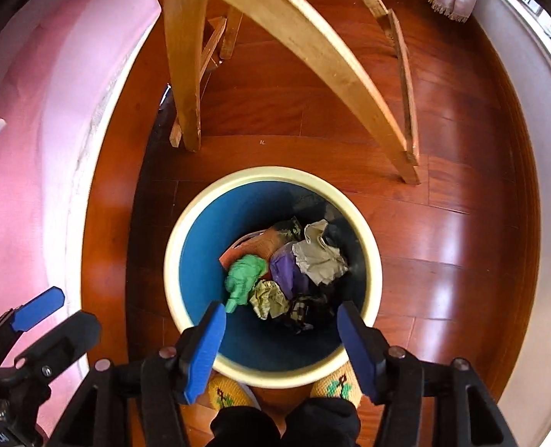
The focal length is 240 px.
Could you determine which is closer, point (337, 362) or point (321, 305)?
point (337, 362)

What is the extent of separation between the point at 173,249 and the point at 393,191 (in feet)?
1.40

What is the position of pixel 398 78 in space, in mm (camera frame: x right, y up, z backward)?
(314, 390, -469)

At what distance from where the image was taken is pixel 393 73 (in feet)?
1.55

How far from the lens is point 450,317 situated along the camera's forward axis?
38.8 cm

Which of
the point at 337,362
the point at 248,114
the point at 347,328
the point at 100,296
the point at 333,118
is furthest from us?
the point at 248,114

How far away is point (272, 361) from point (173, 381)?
0.753 ft

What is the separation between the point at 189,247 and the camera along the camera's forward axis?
27.8cm

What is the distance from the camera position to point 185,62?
203 millimetres

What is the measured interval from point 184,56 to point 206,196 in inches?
6.55

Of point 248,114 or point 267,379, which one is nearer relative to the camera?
point 267,379

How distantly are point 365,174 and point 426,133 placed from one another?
200 mm

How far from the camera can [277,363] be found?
0.25m

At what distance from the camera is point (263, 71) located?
1.798ft

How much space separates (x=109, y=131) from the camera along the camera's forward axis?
30.1 centimetres

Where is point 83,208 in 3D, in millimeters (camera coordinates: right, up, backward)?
(-300, 32, -277)

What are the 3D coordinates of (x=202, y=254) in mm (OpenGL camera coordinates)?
(-101, -42, -312)

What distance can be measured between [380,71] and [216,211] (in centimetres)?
55.9

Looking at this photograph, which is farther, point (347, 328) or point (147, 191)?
point (147, 191)

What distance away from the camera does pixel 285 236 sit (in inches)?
14.59

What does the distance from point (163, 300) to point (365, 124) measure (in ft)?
1.89

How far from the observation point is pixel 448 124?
43.0 cm

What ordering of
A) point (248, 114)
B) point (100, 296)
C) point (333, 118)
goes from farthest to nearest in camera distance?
point (248, 114) → point (333, 118) → point (100, 296)
